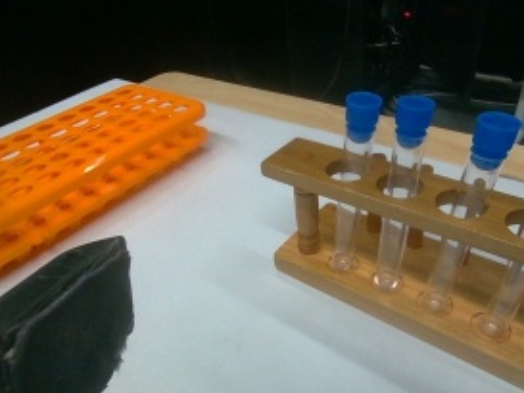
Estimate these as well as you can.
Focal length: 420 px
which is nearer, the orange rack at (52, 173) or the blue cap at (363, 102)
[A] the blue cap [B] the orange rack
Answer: [A] the blue cap
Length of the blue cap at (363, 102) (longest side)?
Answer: 2.3 centimetres
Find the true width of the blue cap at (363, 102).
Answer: 1.4 centimetres
